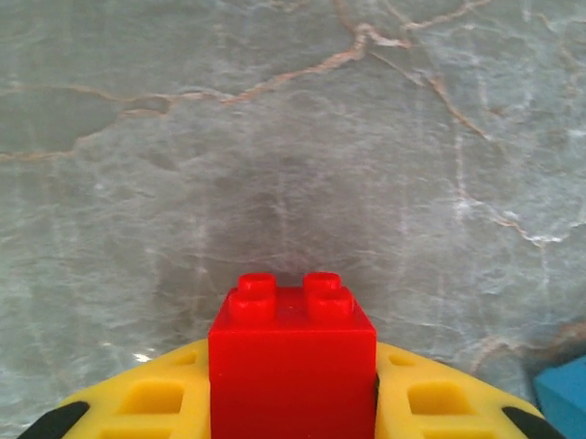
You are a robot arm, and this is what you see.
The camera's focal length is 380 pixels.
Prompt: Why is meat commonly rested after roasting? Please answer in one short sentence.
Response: Resting helps the meat retain its juices when it is carved.

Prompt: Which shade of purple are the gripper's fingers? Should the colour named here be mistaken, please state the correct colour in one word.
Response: Yellow

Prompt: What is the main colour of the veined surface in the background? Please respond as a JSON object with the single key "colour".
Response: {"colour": "grey"}

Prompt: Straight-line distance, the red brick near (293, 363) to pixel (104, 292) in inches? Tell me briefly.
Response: Looks like 2.3 inches.

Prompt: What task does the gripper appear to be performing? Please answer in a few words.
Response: Grasping a toy brick

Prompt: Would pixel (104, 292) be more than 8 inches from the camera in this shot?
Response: No

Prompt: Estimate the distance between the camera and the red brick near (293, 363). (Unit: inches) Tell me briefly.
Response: Roughly 2.6 inches from the viewpoint.

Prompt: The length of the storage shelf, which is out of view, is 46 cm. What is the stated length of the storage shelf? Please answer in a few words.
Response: 46 cm

